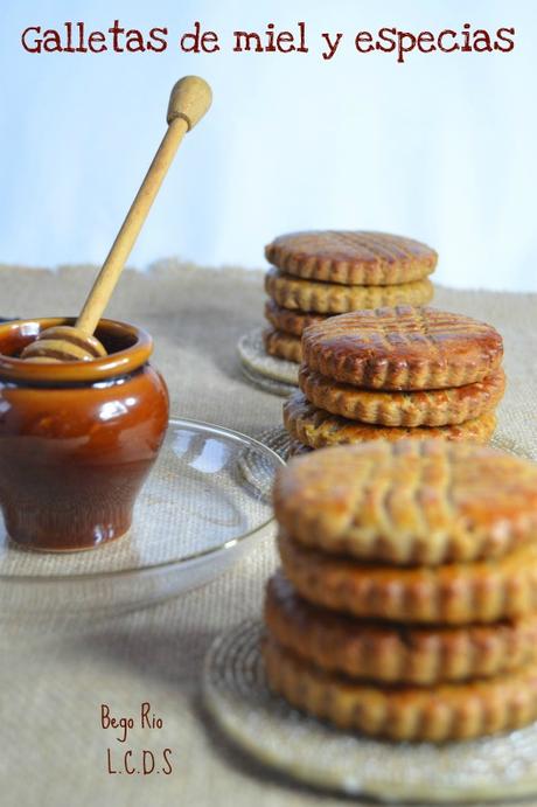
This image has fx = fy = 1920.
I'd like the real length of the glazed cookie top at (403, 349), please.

0.068 m.

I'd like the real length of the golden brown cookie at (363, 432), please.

0.072 m.

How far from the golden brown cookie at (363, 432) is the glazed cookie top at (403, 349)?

0.032 m.

